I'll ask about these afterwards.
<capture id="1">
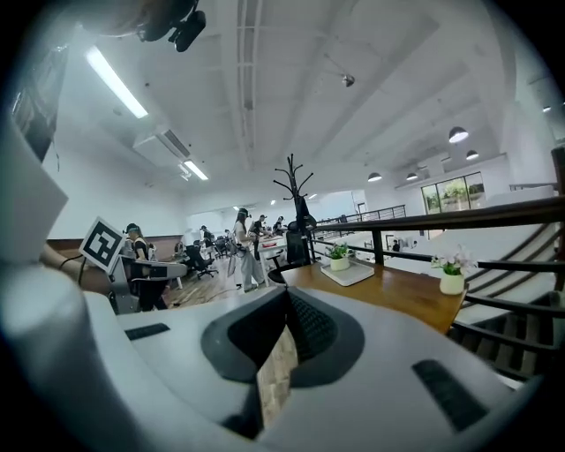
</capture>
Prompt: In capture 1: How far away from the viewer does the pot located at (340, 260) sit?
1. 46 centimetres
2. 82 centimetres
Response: 2. 82 centimetres

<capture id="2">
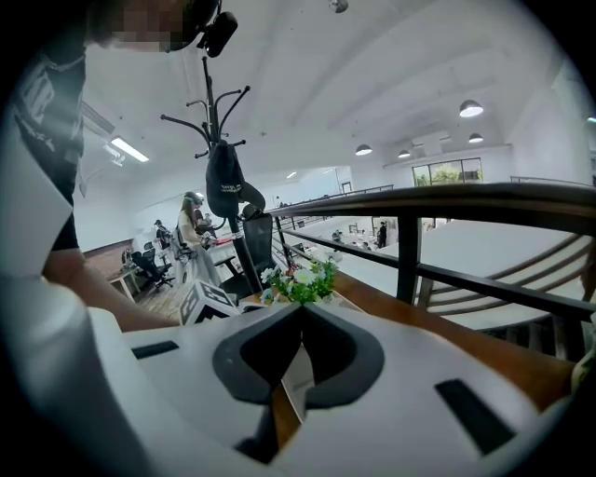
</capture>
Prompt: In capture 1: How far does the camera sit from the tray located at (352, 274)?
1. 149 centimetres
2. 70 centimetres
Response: 2. 70 centimetres

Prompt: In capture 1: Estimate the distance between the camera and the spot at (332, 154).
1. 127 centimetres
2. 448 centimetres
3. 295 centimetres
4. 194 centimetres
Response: 2. 448 centimetres

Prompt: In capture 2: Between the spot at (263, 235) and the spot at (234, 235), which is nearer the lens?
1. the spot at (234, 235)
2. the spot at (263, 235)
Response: 1. the spot at (234, 235)

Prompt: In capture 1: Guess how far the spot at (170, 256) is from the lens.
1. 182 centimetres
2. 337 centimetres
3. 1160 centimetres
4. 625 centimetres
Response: 2. 337 centimetres

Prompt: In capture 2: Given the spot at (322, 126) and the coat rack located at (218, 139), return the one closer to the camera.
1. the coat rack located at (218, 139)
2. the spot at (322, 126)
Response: 1. the coat rack located at (218, 139)

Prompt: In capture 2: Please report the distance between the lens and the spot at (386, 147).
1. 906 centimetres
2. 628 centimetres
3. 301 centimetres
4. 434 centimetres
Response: 4. 434 centimetres

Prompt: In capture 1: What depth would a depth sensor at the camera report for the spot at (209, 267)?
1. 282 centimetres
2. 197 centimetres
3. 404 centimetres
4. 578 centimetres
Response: 3. 404 centimetres

